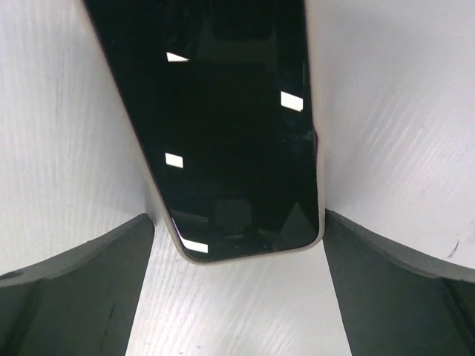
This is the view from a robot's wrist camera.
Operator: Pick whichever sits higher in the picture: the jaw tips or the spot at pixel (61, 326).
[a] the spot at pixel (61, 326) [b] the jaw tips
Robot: [b] the jaw tips
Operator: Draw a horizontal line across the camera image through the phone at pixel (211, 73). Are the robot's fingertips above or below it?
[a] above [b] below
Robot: [b] below
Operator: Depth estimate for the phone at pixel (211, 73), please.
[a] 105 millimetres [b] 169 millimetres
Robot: [a] 105 millimetres
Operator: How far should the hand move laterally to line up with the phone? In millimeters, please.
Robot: Left by 8 millimetres.
